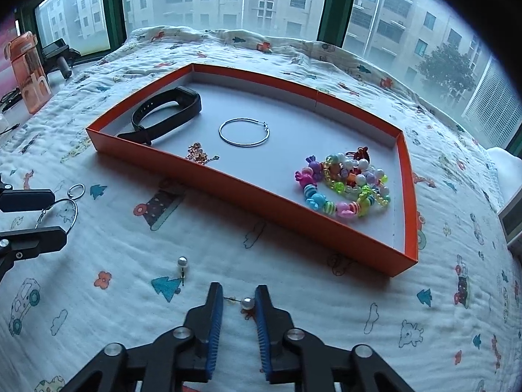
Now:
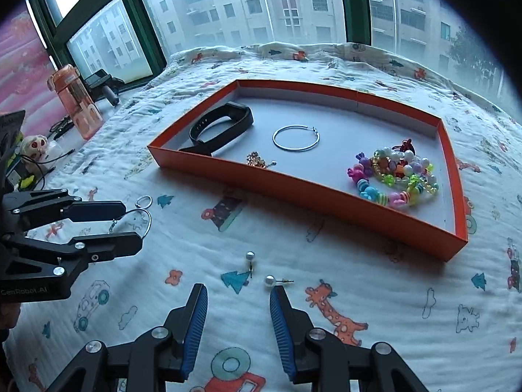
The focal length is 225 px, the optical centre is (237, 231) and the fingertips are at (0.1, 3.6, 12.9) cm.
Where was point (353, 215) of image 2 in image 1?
[296, 223]
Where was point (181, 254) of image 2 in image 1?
[111, 253]
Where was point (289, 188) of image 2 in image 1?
[230, 188]
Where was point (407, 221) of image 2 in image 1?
[353, 235]
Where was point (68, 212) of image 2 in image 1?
[0, 201]
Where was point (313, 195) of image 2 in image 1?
[254, 198]
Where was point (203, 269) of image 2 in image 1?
[133, 273]
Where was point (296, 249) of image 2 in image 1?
[231, 255]
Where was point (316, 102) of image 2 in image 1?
[272, 96]
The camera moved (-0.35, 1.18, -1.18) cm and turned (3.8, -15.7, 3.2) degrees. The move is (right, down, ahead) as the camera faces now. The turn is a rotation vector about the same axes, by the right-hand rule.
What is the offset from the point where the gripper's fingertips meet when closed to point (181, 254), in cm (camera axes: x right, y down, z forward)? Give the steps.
Same point in image 1: (111, 253)
Lens distortion: too large to triangulate
Depth: about 16.5 cm
Right of the camera = (x - centre x) * depth / focal length = (181 - 237) * 16.5 / 225 = -4.1 cm
Down from the camera = (y - centre y) * depth / focal length = (254 - 231) * 16.5 / 225 = 1.7 cm
Offset = (right, down, depth) - fingertips = (-4.1, 1.7, 16.5) - (0.1, 3.6, 12.9) = (-4.2, -1.9, 3.6) cm
Between the fingers? no
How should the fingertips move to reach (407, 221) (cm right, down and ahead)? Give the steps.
Same point in image 1: (353, 235)
Lens distortion: too large to triangulate
Depth: about 11.0 cm
Right of the camera: about 10.5 cm
Down from the camera: about -0.6 cm
Offset = (right, down, depth) - fingertips = (10.5, -0.6, 11.0) - (0.1, 3.6, 12.9) = (10.4, -4.2, -1.9) cm
Between the fingers? no
